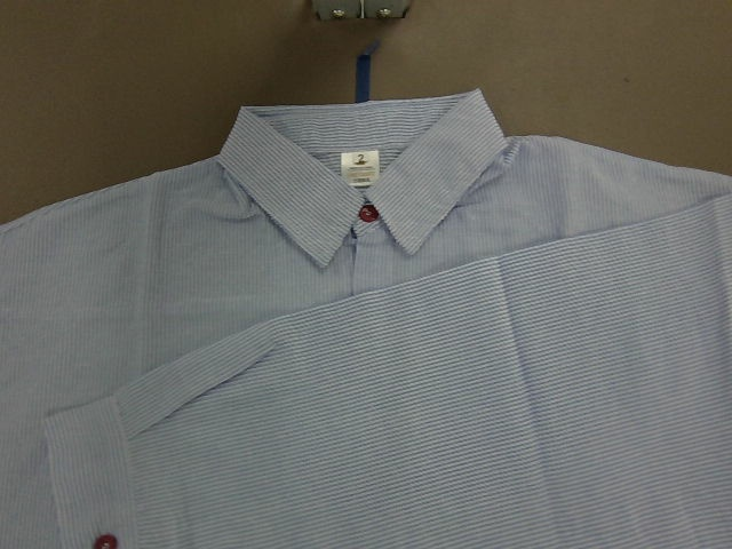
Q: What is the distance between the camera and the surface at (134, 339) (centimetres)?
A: Roughly 34cm.
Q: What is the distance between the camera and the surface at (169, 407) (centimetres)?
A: Roughly 33cm.
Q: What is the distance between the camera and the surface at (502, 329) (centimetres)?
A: Roughly 34cm.
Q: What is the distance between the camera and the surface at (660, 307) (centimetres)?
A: Roughly 34cm.
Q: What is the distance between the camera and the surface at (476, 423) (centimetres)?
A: Roughly 32cm.
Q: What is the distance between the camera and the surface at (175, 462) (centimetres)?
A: Roughly 32cm.
